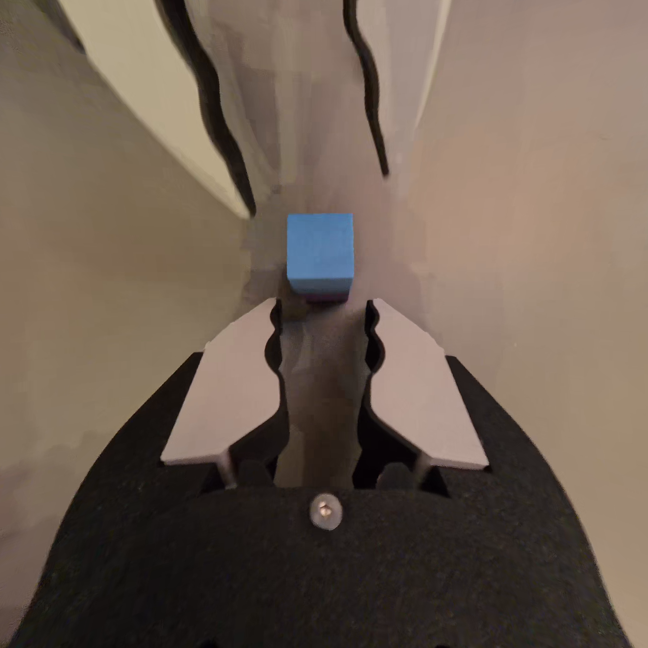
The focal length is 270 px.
Prompt: closest to cam between the pale tabletop located at (525, 245) and the blue cube located at (320, 247)?
(A) the blue cube
(B) the pale tabletop
Response: A

Prompt: Need depth of the surface at (171, 172) from the camera.
(A) 26.3 cm
(B) 9.9 cm
(C) 16.1 cm
Response: C

Prompt: Nearer to camera: the surface at (34, 533), or the surface at (461, 423)?
(A) the surface at (34, 533)
(B) the surface at (461, 423)
Response: B

Prompt: the depth at the surface at (216, 308)?
(A) 8.1 cm
(B) 15.4 cm
(C) 29.4 cm
Response: B

Prompt: how far apart the blue cube located at (320, 247) and the pale tabletop located at (525, 245)
(A) 6.8 cm
(B) 12.3 cm
Response: B

Prompt: Is the surface at (596, 359) at less than 28 cm from the camera?
(A) No
(B) Yes
Response: B

Prompt: Distance, the surface at (608, 361) to the surface at (461, 423)?
(A) 28.1 cm
(B) 13.6 cm
(C) 58.0 cm
Response: B

Prompt: How far does the camera sit from the surface at (608, 361)?
(A) 14.3 cm
(B) 20.2 cm
Response: A

